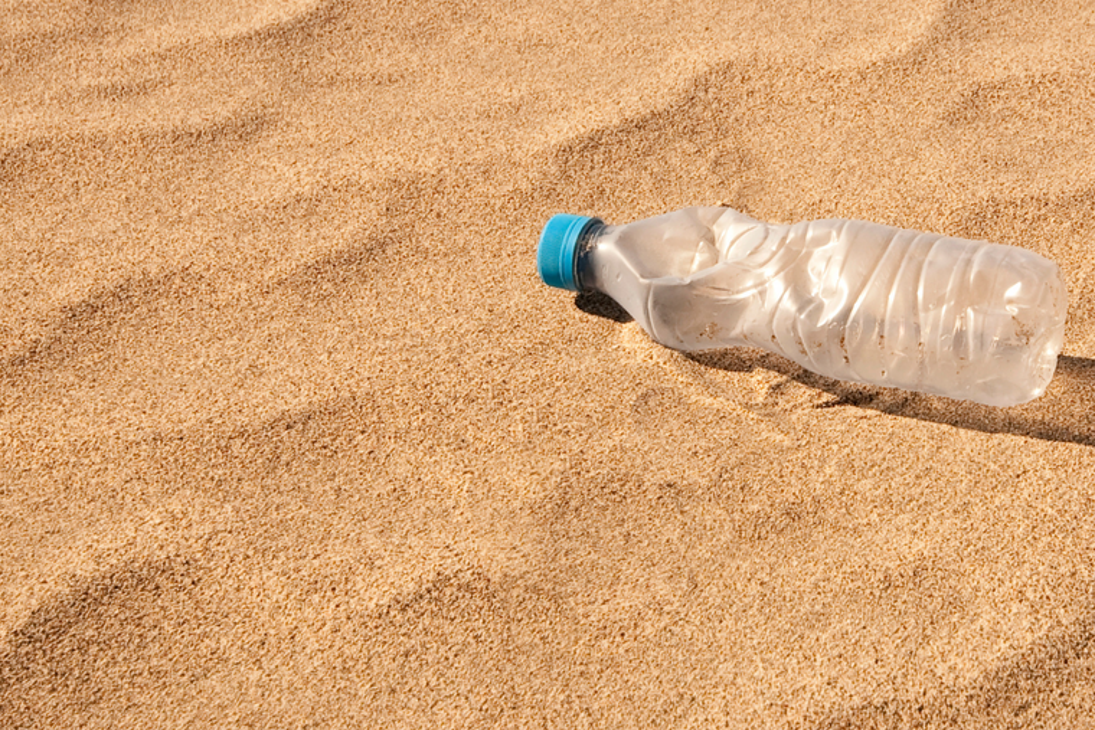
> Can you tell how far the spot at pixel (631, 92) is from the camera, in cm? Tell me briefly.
Estimated at 100.1 cm.
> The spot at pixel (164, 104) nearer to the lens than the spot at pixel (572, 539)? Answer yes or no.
No
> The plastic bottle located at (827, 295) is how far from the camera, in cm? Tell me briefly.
Maybe 88.2 cm.
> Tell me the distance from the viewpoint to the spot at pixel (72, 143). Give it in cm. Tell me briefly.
Roughly 97.9 cm.
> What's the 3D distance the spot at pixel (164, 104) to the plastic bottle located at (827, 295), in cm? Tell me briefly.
Roughly 30.5 cm in a straight line.
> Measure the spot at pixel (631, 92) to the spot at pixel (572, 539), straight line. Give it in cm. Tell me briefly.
Just about 26.3 cm.
